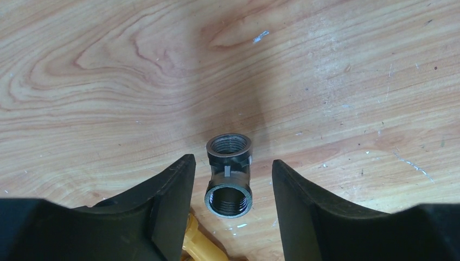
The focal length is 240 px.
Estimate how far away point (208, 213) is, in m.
0.20
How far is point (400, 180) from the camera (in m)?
0.17
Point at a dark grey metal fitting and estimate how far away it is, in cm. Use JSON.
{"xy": [229, 147], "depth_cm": 14.1}
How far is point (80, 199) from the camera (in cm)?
19.9
